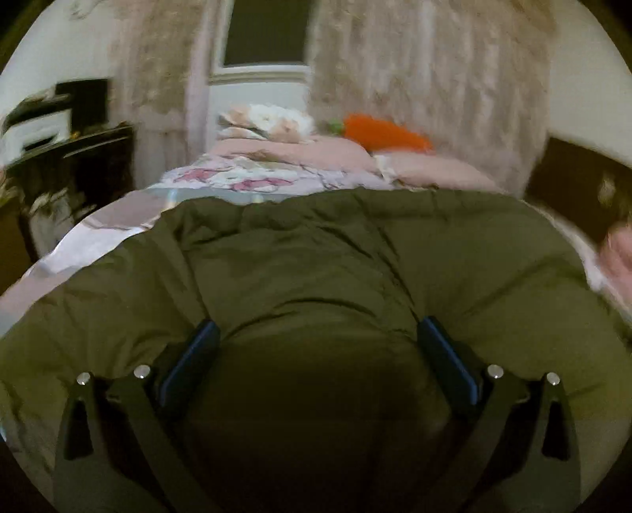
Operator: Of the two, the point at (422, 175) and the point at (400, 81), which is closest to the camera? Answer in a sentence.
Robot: The nearer to the camera, of the point at (422, 175) and the point at (400, 81), is the point at (422, 175).
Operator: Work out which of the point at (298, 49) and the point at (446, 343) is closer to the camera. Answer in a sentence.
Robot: Depth-wise, of the point at (298, 49) and the point at (446, 343), the nearer is the point at (446, 343).
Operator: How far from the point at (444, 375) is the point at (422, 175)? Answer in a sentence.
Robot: The straight-line distance between the point at (422, 175) and the point at (444, 375) is 879 millimetres.
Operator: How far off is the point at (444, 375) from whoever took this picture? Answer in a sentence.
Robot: The z-distance from the camera to the point at (444, 375) is 81 millimetres.
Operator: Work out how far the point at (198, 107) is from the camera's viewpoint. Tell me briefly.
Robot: The depth at the point at (198, 107) is 1057 millimetres.
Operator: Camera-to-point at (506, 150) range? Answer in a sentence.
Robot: Seen from the camera, the point at (506, 150) lies at a depth of 1082 millimetres.
